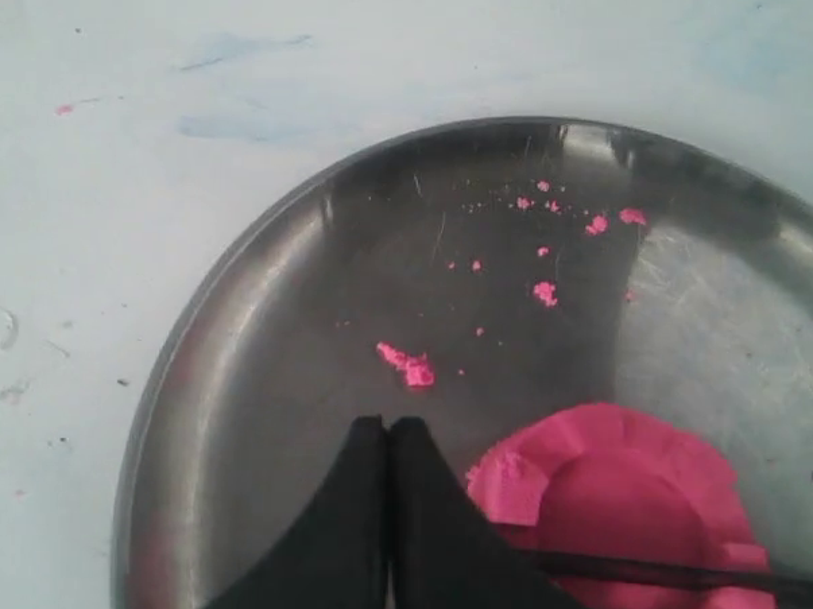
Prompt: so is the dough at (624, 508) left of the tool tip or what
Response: no

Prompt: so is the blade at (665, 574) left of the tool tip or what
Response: no

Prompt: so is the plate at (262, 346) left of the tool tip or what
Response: yes

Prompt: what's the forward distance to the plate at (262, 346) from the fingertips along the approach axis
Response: 7 cm

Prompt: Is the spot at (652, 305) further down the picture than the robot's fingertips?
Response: no

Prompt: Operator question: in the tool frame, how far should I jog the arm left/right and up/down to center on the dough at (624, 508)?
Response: right by 5 cm; down by 3 cm

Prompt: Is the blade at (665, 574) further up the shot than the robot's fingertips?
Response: no

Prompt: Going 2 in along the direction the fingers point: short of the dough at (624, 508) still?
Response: no

